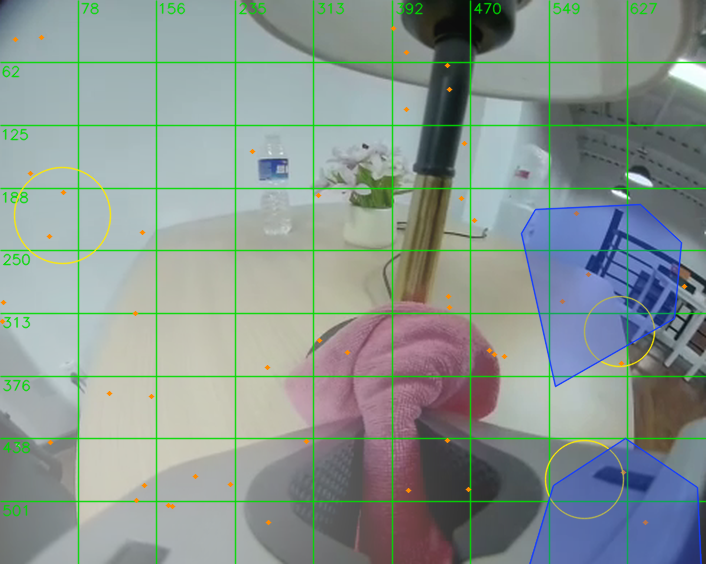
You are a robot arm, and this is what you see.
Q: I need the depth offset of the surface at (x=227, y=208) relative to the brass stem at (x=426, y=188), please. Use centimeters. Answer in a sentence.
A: The surface at (x=227, y=208) sits 63 centimetres further back.
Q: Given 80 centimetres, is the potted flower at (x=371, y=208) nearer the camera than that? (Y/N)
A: Y
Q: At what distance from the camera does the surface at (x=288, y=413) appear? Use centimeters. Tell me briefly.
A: About 13 centimetres from the camera.
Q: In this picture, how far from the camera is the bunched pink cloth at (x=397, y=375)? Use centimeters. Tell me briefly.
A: Roughly 9 centimetres.
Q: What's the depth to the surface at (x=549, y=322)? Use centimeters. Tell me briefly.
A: 23 centimetres or so.
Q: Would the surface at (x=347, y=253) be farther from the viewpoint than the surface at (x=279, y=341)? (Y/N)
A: Y
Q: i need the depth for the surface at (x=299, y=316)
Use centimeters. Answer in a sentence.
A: I'd estimate 23 centimetres.
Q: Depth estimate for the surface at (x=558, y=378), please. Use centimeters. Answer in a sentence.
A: The depth is 15 centimetres.
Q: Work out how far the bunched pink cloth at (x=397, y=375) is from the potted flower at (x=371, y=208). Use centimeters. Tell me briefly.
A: About 37 centimetres.
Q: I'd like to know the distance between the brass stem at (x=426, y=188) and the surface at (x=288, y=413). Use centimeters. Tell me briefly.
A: Close to 16 centimetres.
